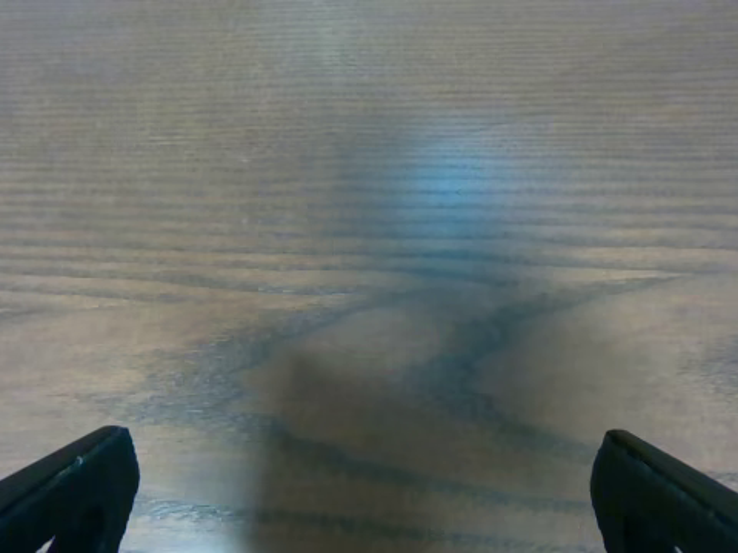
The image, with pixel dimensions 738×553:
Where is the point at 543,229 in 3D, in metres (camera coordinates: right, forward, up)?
(0.072, 0.206, 0.019)

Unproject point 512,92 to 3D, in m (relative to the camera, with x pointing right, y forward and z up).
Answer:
(0.067, 0.233, 0.086)

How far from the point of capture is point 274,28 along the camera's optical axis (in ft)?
0.821

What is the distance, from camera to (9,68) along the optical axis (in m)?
0.242

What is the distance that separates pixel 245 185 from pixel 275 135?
0.093 ft

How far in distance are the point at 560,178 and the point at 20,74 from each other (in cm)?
26.1

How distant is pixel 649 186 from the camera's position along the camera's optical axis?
21.3 cm

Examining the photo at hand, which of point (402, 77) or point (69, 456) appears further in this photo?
point (402, 77)

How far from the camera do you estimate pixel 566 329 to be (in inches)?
7.48

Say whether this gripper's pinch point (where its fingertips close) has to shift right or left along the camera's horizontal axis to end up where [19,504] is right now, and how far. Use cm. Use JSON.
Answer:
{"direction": "left", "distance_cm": 4.4}

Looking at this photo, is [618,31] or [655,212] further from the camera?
[618,31]

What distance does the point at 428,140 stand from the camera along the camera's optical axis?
22.3cm

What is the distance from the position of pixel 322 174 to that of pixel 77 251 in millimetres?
107

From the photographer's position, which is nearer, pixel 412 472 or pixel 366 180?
pixel 412 472

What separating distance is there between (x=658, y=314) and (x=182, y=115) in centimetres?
22.0

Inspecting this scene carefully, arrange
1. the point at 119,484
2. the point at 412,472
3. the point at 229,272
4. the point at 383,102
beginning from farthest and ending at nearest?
1. the point at 383,102
2. the point at 229,272
3. the point at 412,472
4. the point at 119,484

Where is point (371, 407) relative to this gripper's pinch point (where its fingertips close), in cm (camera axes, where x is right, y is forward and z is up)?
(0.3, 8.4, -1.3)

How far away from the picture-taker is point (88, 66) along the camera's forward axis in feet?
0.792

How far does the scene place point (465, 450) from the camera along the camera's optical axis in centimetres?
17.4

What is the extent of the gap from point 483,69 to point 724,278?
0.138m

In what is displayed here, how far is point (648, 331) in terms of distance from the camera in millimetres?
190

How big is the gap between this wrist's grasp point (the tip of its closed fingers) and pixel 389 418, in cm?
8.5

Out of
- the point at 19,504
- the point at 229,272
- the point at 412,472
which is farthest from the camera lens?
the point at 229,272

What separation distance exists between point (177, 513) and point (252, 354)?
0.059 meters

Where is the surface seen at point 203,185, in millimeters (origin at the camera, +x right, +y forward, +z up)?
(-72, 215, 40)

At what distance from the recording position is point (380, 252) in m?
0.202

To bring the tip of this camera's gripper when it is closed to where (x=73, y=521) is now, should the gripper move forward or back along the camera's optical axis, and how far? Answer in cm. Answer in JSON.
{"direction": "back", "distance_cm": 1.9}
